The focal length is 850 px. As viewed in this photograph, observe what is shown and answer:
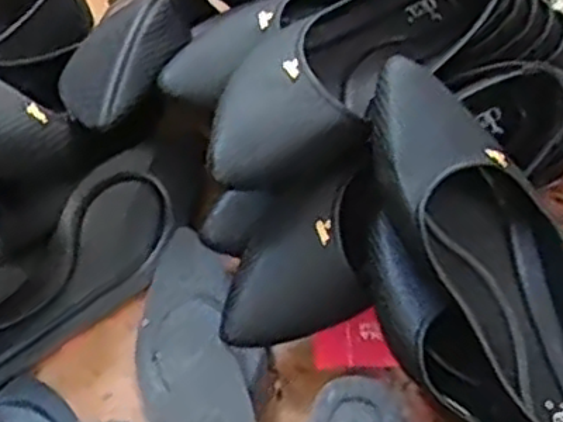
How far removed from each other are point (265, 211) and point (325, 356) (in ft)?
0.353

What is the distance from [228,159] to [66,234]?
175mm

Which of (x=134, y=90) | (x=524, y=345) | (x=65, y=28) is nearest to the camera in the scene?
(x=524, y=345)

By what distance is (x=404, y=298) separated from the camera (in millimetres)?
490

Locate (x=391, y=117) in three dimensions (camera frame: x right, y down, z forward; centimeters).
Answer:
(6.3, -5.4, 48.3)

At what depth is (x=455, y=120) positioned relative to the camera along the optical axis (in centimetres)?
48.9

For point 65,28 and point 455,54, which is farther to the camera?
point 65,28

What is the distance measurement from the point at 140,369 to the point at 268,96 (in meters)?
0.195

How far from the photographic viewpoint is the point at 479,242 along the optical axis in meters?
0.488

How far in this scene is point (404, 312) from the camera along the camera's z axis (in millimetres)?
490

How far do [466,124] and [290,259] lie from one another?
0.129 meters

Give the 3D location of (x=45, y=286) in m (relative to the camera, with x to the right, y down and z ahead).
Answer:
(-0.158, 0.050, 0.577)

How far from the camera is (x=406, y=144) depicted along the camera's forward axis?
0.474 m

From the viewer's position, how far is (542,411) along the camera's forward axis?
463mm

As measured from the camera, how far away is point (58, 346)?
55.9 centimetres

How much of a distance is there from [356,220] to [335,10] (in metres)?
0.146

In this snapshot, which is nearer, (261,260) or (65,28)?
(261,260)

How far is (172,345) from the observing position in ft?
1.802

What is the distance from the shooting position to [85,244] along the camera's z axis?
0.588 m

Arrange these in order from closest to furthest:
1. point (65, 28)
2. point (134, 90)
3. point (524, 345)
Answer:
point (524, 345)
point (134, 90)
point (65, 28)

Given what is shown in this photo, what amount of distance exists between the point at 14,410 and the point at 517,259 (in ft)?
1.019

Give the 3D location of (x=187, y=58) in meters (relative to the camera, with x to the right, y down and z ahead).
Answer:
(-0.061, -0.100, 0.553)
